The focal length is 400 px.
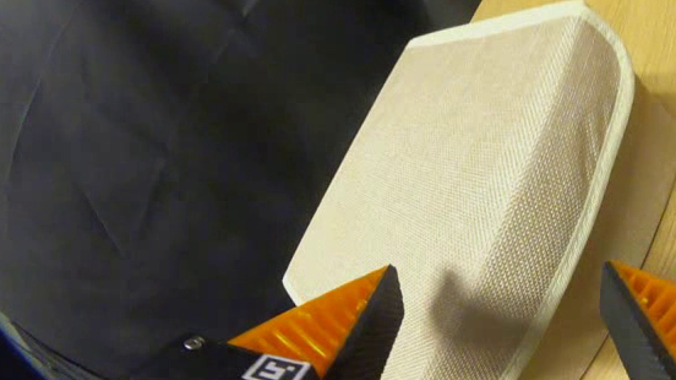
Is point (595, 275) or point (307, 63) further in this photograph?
point (307, 63)

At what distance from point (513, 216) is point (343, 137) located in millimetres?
815

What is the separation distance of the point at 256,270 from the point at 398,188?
80.8 centimetres

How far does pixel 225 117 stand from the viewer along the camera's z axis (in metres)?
0.870

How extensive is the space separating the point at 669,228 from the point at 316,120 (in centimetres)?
79.4

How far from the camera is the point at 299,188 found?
0.957 meters

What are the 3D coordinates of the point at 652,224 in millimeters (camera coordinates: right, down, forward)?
(213, 40, 220)

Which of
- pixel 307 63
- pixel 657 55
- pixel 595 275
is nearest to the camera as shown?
pixel 595 275

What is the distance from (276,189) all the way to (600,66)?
83.2 cm

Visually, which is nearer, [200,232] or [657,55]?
[657,55]

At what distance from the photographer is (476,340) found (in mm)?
162

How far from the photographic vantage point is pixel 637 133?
185 millimetres

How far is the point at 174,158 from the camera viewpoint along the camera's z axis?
2.821 feet

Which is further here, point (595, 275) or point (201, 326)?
point (201, 326)

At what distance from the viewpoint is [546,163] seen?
157 mm

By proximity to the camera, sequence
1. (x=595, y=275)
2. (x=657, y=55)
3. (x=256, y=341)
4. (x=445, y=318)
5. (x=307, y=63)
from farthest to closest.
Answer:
(x=307, y=63)
(x=657, y=55)
(x=595, y=275)
(x=445, y=318)
(x=256, y=341)

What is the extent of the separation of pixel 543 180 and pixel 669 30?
0.295 m

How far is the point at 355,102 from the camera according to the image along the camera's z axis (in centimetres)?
94.3

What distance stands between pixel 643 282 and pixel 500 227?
2.60 inches

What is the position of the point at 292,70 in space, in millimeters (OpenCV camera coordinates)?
(-116, -297, 881)

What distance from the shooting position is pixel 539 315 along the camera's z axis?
16.5 centimetres

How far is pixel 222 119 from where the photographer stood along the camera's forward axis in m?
0.868

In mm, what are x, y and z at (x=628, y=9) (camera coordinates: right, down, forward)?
(306, -223, 308)
